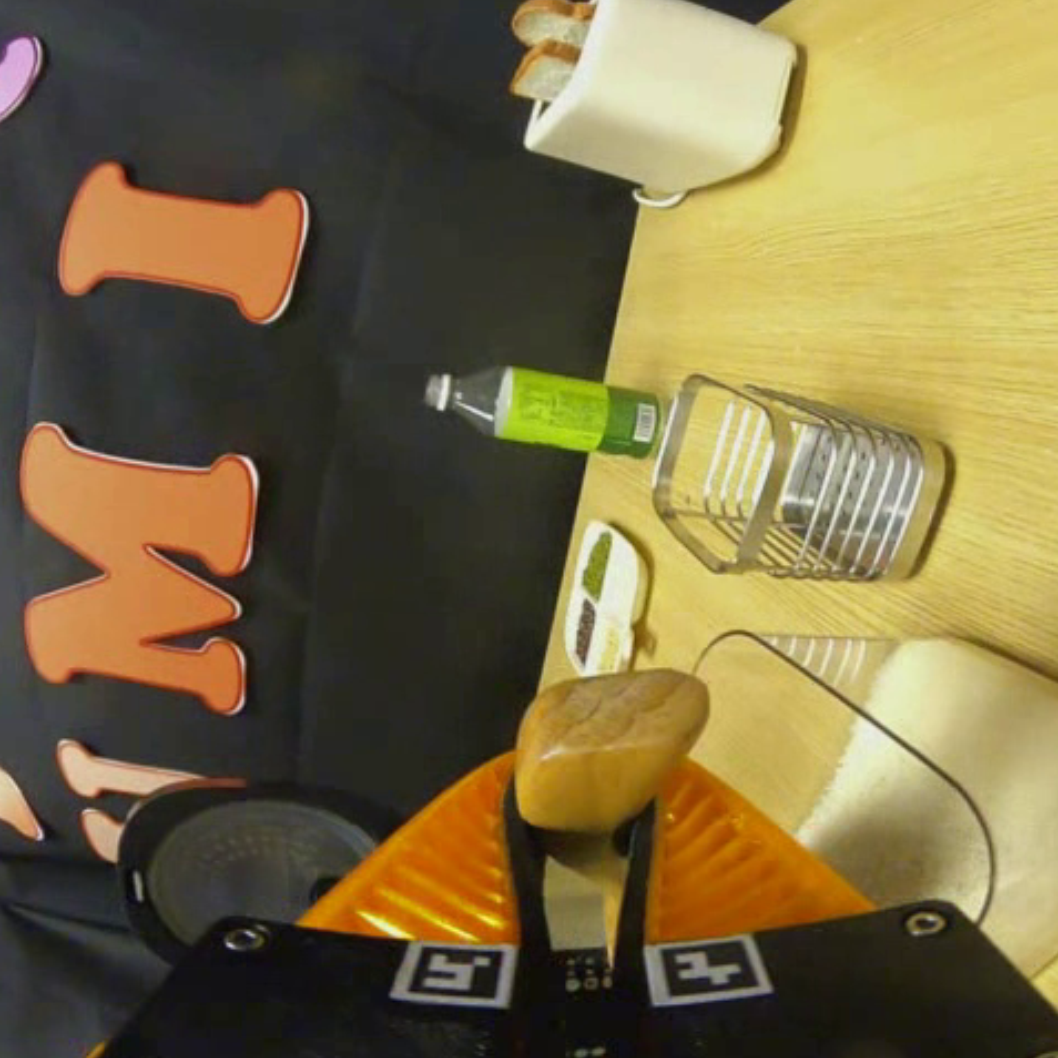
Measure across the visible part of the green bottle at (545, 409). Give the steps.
Real size ≈ 18.6 cm
Opposite edges: (426, 387), (659, 430)
Size in pixels = √((659 − 426)² + (430 − 387)²) = 237 px
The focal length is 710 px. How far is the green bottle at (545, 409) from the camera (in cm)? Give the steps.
Distance from the camera = focal length × real size ÷ size in pixels = 710 × 18.6 ÷ 237 = 55.7 cm
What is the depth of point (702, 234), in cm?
60.0
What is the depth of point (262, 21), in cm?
63.4
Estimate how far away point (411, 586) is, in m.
0.805
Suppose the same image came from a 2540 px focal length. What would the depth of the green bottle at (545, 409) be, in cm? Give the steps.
Distance from the camera = focal length × real size ÷ size in pixels = 2540 × 18.6 ÷ 237 = 199.3 cm
